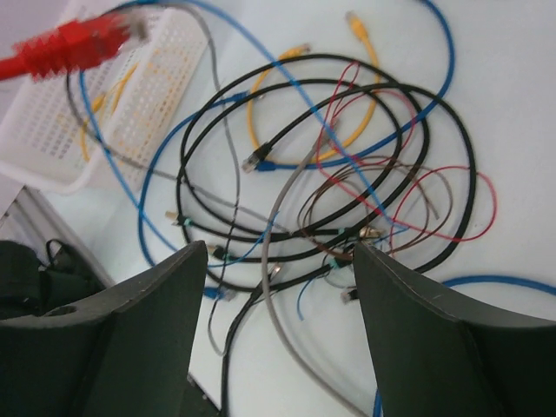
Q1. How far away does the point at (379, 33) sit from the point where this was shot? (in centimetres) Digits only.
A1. 40.0

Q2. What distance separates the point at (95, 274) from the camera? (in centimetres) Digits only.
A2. 46.7

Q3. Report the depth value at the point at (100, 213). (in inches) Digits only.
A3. 20.1

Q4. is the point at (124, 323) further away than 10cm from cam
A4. No.

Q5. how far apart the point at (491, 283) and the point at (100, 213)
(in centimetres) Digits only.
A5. 50.8

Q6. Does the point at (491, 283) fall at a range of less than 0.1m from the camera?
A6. No.

